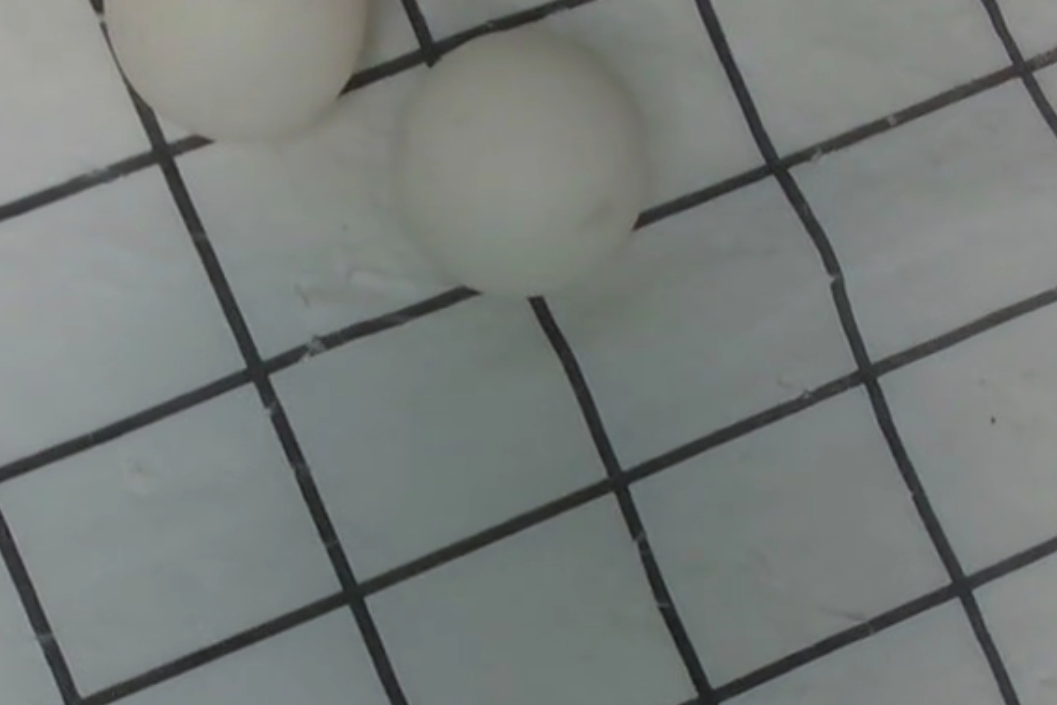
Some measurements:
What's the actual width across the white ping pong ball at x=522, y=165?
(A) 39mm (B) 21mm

(A)

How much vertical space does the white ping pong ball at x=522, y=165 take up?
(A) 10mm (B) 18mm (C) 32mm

(C)

